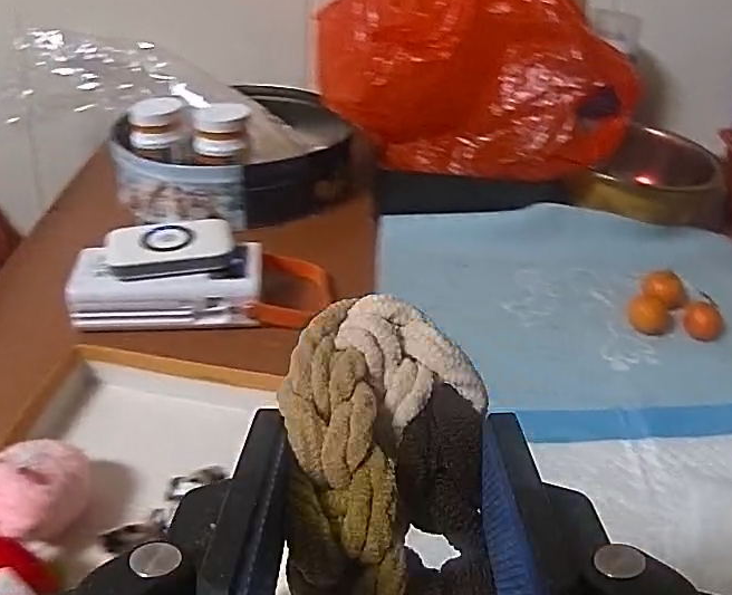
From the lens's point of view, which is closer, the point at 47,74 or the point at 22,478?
the point at 22,478

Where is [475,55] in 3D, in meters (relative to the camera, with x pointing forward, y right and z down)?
(0.596, 0.100, -0.221)

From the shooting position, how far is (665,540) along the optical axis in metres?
0.360

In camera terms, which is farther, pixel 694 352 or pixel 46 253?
pixel 46 253

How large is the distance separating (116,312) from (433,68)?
1.128ft

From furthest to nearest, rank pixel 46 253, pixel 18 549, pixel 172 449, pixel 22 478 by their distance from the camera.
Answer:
pixel 46 253 > pixel 172 449 > pixel 22 478 > pixel 18 549

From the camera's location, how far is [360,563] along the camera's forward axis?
0.104 meters

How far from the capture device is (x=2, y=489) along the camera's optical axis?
31.0cm

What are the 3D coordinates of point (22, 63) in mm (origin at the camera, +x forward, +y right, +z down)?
(724, -418, -279)

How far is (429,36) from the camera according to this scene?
584 mm

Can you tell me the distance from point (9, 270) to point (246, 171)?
0.235 m

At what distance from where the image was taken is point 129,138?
2.188ft

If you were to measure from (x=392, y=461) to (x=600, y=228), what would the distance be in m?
0.577

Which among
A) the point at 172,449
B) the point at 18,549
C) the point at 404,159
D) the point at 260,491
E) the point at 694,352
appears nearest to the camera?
the point at 260,491

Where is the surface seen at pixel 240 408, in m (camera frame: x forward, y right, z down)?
(0.438, -0.081, 0.072)

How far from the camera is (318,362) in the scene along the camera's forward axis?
0.378 ft

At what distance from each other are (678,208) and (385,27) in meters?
0.338

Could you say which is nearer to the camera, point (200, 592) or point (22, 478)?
point (200, 592)

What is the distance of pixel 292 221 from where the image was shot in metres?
0.656

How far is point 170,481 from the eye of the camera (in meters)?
0.385

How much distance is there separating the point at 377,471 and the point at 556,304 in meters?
0.485

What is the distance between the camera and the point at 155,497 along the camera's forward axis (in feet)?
1.228

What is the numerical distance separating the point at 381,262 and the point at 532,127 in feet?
0.617
